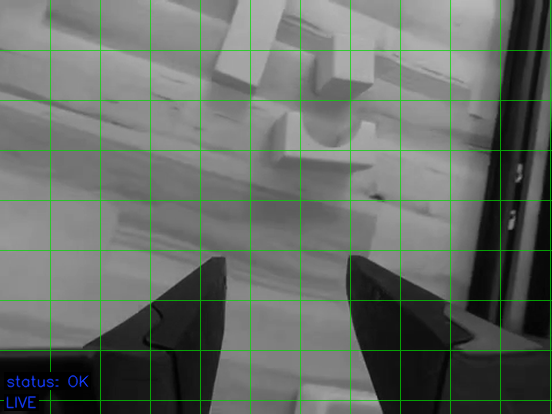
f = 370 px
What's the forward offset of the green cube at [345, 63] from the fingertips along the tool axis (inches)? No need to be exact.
6 inches.

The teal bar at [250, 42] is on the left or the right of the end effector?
Left.

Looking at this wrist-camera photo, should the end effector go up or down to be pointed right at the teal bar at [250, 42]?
Up.

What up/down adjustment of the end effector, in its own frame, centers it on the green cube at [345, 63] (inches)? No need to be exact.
Up 2 inches.

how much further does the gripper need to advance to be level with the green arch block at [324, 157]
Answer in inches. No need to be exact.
5 inches.

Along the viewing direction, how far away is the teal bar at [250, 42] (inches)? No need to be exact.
9 inches.

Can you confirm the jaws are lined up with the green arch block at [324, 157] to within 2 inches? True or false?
True.

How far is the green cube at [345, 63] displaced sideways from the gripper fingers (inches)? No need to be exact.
Right 2 inches.

